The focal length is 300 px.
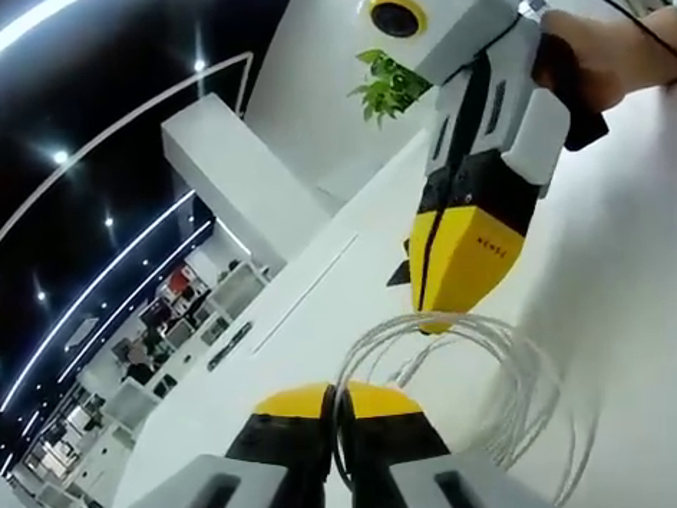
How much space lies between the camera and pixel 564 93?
83 millimetres

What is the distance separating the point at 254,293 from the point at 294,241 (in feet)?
2.631

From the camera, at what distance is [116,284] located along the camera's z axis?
14.310 feet

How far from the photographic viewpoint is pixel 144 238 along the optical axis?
417.3cm

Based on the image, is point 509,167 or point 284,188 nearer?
point 509,167

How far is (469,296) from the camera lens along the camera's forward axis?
108 millimetres

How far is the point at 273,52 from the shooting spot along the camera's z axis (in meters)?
2.743

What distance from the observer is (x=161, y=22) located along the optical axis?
158.0 centimetres

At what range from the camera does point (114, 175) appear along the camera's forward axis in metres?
2.767

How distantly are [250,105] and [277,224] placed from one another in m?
1.913

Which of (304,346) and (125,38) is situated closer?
(304,346)

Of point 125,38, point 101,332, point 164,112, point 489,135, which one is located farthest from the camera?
point 101,332

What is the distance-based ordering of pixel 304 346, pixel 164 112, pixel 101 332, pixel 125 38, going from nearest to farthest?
1. pixel 304 346
2. pixel 125 38
3. pixel 164 112
4. pixel 101 332

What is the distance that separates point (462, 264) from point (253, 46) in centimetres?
351.6

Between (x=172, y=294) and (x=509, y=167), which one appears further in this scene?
(x=172, y=294)

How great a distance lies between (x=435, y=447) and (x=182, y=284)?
533.8 centimetres

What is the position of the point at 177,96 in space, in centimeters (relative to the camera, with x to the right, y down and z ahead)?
(-172.9, -167.6, 260.1)

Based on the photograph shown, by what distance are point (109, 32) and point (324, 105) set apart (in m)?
2.253

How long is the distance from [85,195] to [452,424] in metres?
3.943

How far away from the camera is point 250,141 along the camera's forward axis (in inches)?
113.67

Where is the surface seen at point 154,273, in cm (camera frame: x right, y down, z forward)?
(-328.0, 37.4, 469.3)

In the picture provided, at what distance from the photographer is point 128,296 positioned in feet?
14.726

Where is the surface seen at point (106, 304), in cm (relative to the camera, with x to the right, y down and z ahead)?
(-417.2, 97.1, 425.7)
